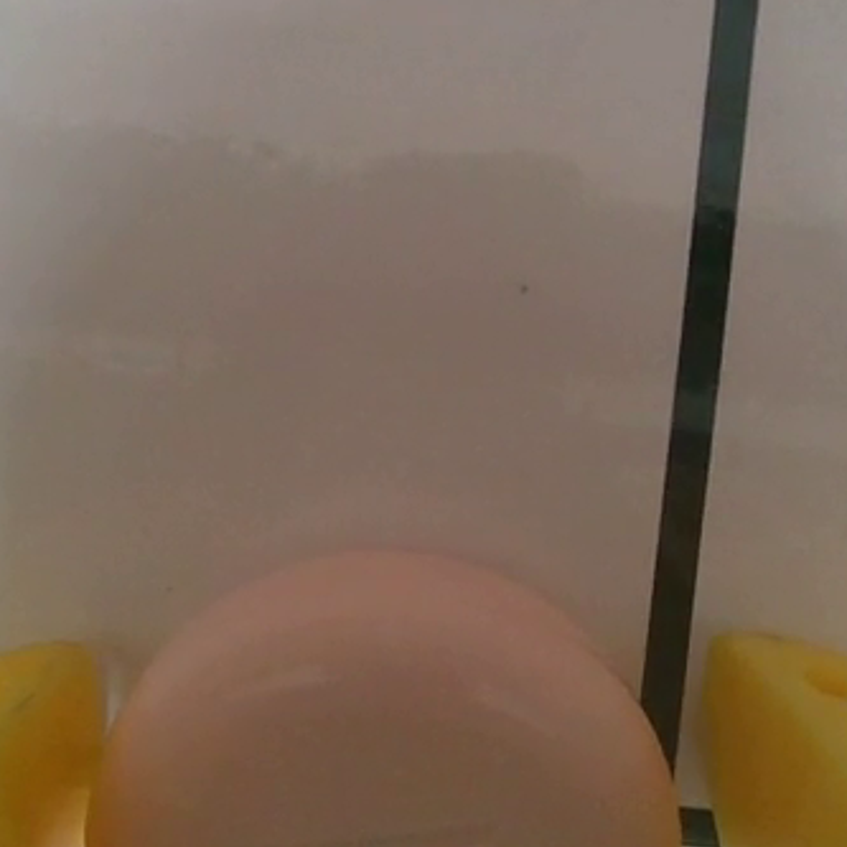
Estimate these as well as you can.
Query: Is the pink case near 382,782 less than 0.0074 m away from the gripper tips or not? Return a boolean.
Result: False
